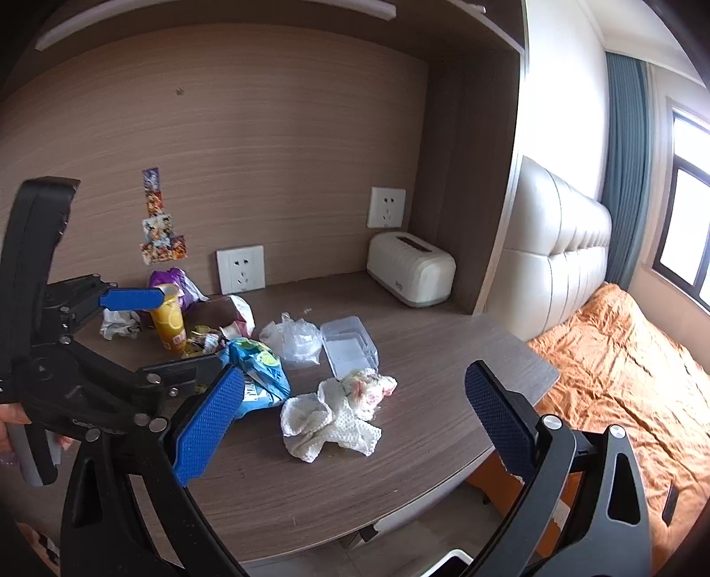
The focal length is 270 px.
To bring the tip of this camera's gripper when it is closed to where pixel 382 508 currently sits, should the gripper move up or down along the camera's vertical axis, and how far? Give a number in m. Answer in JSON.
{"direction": "down", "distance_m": 0.154}

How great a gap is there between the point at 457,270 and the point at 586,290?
1.132 m

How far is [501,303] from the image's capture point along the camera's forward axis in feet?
2.114

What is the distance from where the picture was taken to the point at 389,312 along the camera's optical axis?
47.0 centimetres

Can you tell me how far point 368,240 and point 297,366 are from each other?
1.080ft

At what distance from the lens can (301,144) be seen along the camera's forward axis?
0.412 meters

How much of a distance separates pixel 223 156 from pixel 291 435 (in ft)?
1.325

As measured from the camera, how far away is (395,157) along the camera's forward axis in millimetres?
504

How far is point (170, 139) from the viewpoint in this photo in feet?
0.988

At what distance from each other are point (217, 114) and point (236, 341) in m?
0.345

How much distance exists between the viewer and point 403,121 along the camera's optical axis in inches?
18.54

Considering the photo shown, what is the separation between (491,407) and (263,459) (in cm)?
22.2

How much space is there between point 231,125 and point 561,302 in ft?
3.582

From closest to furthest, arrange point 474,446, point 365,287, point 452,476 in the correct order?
1. point 452,476
2. point 474,446
3. point 365,287

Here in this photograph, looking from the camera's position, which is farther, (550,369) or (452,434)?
(550,369)

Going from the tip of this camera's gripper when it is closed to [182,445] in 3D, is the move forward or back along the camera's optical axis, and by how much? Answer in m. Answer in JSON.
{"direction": "back", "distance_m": 0.070}

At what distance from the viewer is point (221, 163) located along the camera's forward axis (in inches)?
14.35

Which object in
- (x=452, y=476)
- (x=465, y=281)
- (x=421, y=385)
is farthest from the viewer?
(x=465, y=281)

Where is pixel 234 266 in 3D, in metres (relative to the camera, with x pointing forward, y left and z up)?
(0.450, 0.211, 0.044)

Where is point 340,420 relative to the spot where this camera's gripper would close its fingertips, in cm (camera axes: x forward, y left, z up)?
(10.4, 1.4, -8.4)

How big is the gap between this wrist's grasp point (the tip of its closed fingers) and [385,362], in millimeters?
238

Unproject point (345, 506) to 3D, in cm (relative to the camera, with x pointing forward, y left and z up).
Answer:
(18.2, 0.7, -18.7)

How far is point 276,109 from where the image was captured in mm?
360

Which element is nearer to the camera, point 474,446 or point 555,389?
point 474,446

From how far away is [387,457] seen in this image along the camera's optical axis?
0.762 feet

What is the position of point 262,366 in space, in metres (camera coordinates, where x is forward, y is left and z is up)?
(0.243, 0.087, -0.071)
